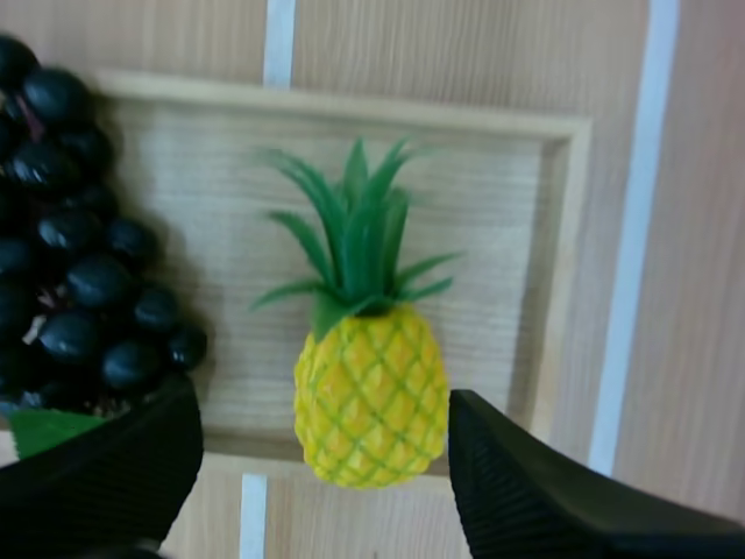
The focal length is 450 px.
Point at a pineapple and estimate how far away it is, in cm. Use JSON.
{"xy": [370, 381], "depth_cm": 14.6}
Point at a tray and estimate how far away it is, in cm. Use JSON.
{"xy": [501, 186], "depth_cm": 19.1}
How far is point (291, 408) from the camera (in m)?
0.206
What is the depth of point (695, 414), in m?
0.211
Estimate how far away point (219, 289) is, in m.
0.199
